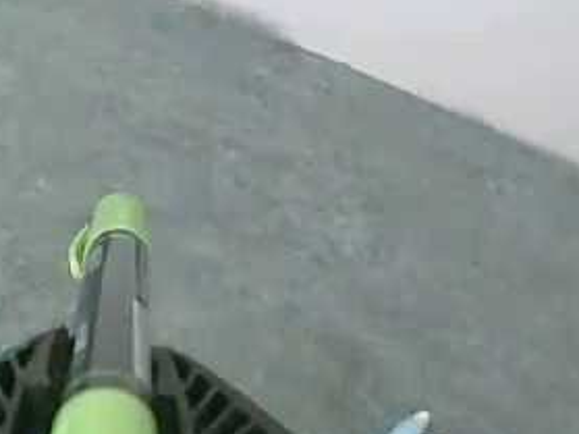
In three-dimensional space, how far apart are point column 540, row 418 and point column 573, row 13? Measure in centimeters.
20.9 cm.
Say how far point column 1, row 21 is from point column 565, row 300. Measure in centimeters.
33.8 cm.
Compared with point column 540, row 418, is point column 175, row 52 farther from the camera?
Yep.
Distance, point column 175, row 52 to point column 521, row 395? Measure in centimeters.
25.9 cm.
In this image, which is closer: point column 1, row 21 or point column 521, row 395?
Point column 521, row 395.
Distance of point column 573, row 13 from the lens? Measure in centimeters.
50.6 cm.
